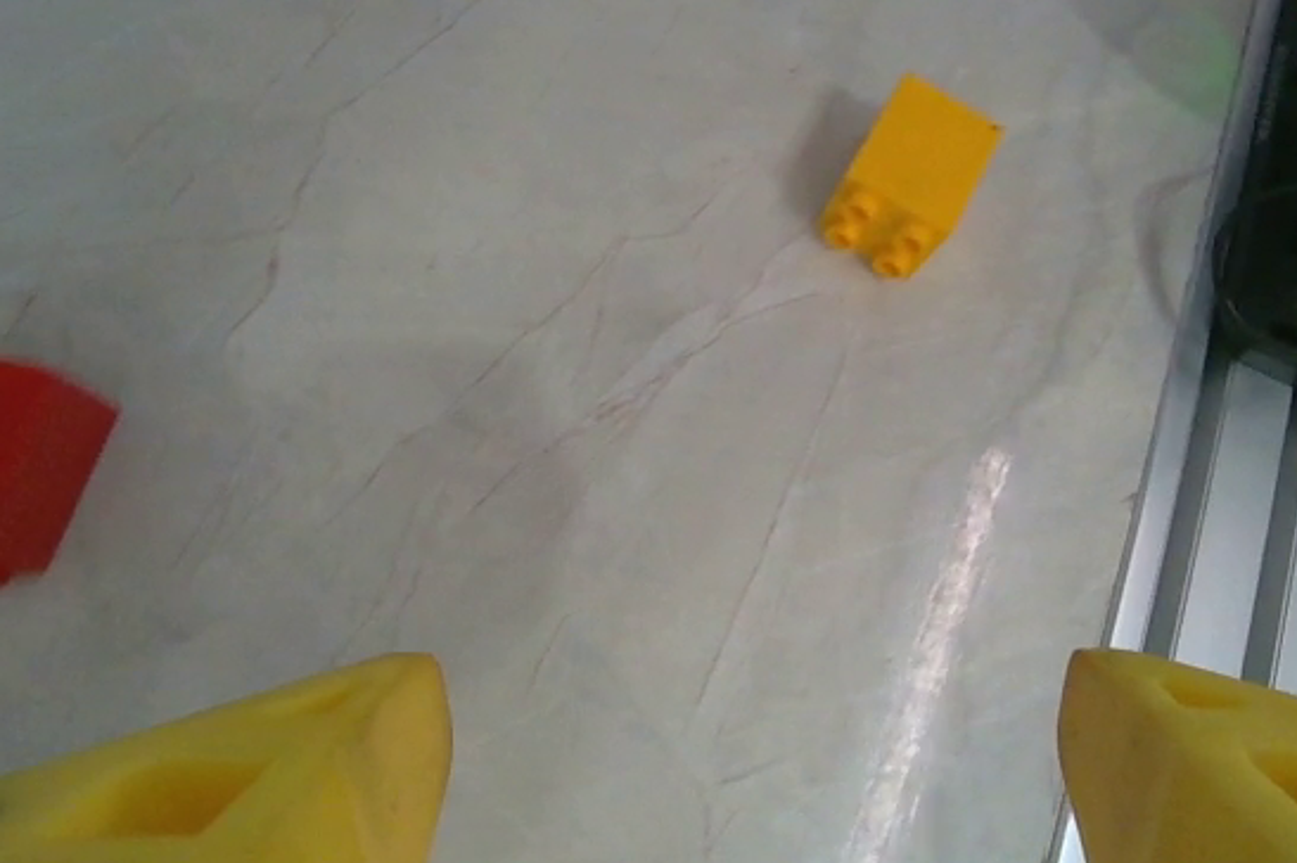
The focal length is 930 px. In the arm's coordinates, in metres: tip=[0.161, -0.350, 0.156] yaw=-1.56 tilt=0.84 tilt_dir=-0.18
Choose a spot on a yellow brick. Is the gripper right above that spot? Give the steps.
Yellow brick: at (909, 176)
Going straight down, the gripper lands at: (634, 710)
Error right in the picture ≈ 0.064 m
Error up in the picture ≈ 0.129 m
Picture right, in the arm's axes = (cos(yaw), sin(yaw)) = (cos(-1.56), sin(-1.56)) = (0.011, -1.000)
Picture up, in the arm's axes = (-sin(yaw), cos(yaw)) = (1.000, 0.011)
Move = error right × picture right + error up × picture up = 0.064 × (0.011, -1.000) + 0.129 × (1.000, 0.011) = (0.130, -0.063) m
Goal = tip + move = (0.161, -0.350) + (0.130, -0.063) = (0.291, -0.413) m
Distance to move = √(0.130² + (-0.063)²) = 0.144 m
Lined up (within 0.02 m)? 0.144 ≥ 0.02, so no
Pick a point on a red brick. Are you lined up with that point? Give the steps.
Red brick: at (43, 463)
Going straight down, the gripper lands at: (634, 710)
Error right in the picture ≈ -0.127 m
Error up in the picture ≈ 0.048 m
Picture right, in the arm's axes = (cos(yaw), sin(yaw)) = (cos(-1.56), sin(-1.56)) = (0.011, -1.000)
Picture up, in the arm's axes = (-sin(yaw), cos(yaw)) = (1.000, 0.011)
Move = error right × picture right + error up × picture up = -0.127 × (0.011, -1.000) + 0.048 × (1.000, 0.011) = (0.047, 0.128) m
Goal = tip + move = (0.161, -0.350) + (0.047, 0.128) = (0.208, -0.222) m
Distance to move = √(0.047² + 0.128²) = 0.136 m
Lined up (within 0.02 m)? 0.136 ≥ 0.02, so no
